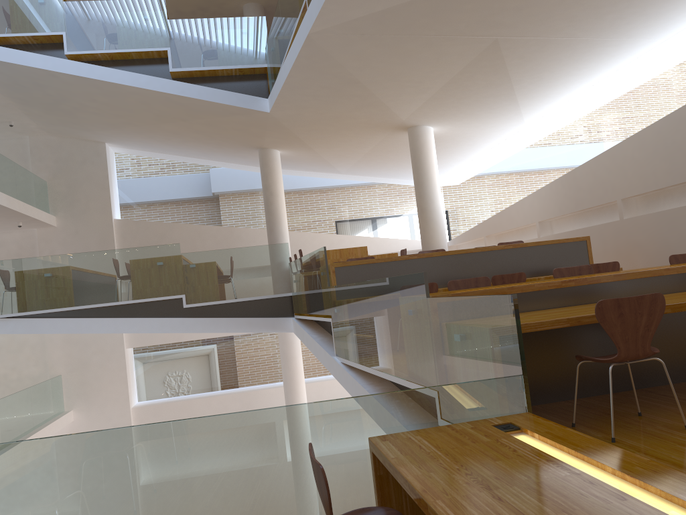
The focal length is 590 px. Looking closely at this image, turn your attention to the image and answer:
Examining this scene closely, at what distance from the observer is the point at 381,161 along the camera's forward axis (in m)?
12.6

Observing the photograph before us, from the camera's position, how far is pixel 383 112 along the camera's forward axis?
9135 mm

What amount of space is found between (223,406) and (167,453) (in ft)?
35.9

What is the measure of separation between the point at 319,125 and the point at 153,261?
11.5ft

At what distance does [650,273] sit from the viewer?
4107 mm

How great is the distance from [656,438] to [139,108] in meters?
9.28

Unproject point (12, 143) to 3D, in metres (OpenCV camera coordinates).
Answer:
(-7.11, -2.46, 12.78)

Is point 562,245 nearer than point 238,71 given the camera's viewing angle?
Yes

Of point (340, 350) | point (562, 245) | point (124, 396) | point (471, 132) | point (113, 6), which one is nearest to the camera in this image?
point (340, 350)

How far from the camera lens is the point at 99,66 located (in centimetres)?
887

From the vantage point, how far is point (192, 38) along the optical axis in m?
9.12

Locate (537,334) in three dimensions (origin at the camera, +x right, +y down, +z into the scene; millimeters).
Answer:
(1277, 508, 3898)

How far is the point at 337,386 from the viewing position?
13.5 metres

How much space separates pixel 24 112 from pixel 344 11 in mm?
8360

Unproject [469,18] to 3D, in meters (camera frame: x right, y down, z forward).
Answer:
(1.25, -2.37, 5.90)

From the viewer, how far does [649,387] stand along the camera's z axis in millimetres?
4001

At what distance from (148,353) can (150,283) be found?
4962 millimetres

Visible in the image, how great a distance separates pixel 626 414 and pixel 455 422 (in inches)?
50.6

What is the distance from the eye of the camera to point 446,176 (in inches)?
542

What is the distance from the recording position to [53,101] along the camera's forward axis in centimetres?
1031

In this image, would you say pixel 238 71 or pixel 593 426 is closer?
pixel 593 426

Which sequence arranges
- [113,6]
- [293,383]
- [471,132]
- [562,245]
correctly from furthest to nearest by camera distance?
[293,383], [471,132], [113,6], [562,245]
